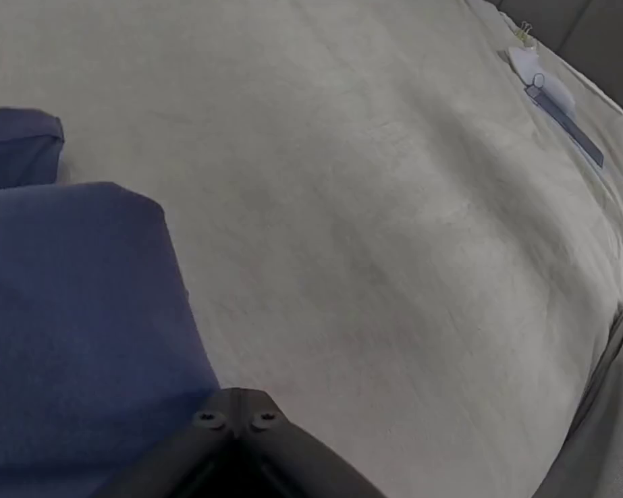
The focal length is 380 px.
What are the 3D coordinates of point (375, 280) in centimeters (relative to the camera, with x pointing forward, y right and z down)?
(18.6, 3.1, 1.5)

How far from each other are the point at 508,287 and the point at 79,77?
0.29 metres

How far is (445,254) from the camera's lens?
217 mm

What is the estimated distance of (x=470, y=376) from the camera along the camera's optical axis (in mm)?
180

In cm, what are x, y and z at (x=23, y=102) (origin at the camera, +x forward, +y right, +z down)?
(15.7, -15.5, -8.0)

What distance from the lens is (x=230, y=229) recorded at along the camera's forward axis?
0.555ft

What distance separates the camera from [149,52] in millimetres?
217

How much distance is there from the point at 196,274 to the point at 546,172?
355mm

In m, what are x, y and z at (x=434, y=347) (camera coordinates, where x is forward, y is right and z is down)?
(0.180, 0.061, 0.048)

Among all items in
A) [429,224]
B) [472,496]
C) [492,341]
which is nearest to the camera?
[472,496]

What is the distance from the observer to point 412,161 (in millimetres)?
254

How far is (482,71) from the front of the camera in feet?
1.41

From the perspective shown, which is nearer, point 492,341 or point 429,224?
point 492,341

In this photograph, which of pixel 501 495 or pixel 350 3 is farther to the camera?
pixel 350 3

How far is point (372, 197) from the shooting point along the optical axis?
21.8 centimetres

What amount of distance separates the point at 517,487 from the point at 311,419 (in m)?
0.13

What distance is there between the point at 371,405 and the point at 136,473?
0.11 meters

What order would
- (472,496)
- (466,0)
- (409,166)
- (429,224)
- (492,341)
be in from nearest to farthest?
(472,496), (492,341), (429,224), (409,166), (466,0)

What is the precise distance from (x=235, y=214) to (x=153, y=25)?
0.599ft

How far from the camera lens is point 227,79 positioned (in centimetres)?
22.8

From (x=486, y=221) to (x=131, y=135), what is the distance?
0.23m

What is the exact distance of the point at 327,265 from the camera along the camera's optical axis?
0.18 m

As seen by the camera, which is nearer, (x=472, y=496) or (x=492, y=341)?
(x=472, y=496)
